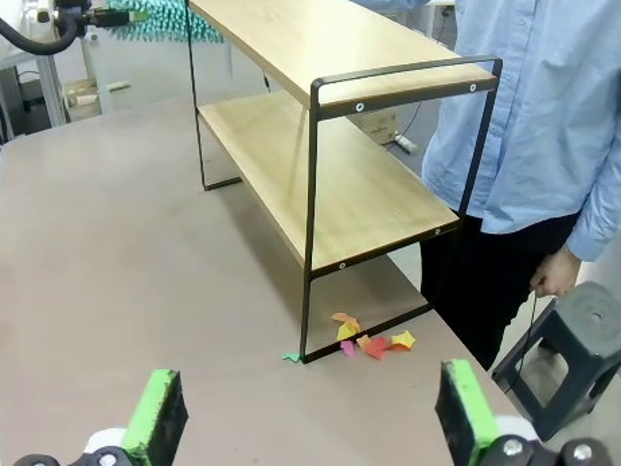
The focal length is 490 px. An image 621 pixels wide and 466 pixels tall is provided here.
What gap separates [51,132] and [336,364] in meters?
0.94

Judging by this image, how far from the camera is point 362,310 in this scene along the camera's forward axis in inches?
25.13

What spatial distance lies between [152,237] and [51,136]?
1.763 feet

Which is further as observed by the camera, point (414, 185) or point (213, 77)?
point (213, 77)

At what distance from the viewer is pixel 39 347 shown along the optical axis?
1.972 feet

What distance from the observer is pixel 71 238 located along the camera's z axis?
2.542 ft

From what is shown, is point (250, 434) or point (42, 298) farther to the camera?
point (42, 298)

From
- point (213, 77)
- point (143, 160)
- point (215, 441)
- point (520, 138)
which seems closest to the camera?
point (215, 441)

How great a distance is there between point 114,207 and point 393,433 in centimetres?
61.1

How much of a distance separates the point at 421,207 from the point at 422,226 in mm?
31

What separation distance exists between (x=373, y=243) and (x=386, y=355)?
16.5 centimetres

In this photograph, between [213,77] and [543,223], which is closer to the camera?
[543,223]

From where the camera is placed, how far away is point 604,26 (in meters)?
0.46

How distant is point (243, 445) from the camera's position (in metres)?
0.50

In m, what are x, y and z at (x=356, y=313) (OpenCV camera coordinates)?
(0.061, 0.105, 0.634)

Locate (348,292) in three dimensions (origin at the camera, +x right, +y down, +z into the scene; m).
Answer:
(0.053, 0.080, 0.663)

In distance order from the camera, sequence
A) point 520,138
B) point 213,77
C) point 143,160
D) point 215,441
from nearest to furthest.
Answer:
point 215,441
point 520,138
point 143,160
point 213,77

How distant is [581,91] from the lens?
1.731ft

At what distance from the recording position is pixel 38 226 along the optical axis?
2.639 feet

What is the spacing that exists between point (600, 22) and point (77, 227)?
84.8 cm

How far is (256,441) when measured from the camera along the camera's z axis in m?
0.50

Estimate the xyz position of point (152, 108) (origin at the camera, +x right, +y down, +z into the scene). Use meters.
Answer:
(-0.379, -0.305, 1.120)

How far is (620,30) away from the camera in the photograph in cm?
45.2
